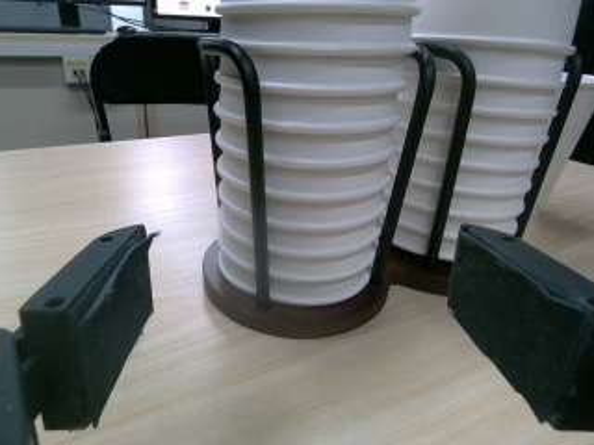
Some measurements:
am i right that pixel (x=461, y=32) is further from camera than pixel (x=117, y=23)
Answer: no
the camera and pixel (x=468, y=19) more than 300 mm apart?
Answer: no
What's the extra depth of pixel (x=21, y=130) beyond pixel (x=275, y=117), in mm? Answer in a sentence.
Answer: Measured from the camera, pixel (x=21, y=130) sits behind pixel (x=275, y=117) by 1116 mm.
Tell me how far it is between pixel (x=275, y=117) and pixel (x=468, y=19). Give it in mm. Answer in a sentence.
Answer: Pixel (x=275, y=117) and pixel (x=468, y=19) are 112 mm apart.
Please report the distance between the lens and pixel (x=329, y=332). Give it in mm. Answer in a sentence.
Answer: From the viewpoint of this photo, pixel (x=329, y=332) is 196 mm away.
